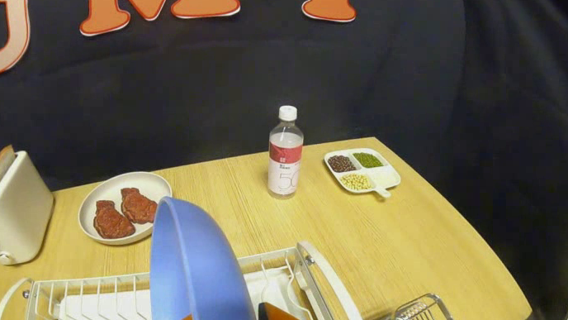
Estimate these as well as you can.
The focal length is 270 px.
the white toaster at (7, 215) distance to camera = 25 cm
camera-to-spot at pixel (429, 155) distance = 95 cm
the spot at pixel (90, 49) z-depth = 43 cm
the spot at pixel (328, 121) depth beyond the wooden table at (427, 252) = 35 cm
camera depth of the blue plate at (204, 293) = 8 cm
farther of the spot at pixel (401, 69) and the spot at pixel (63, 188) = the spot at pixel (401, 69)
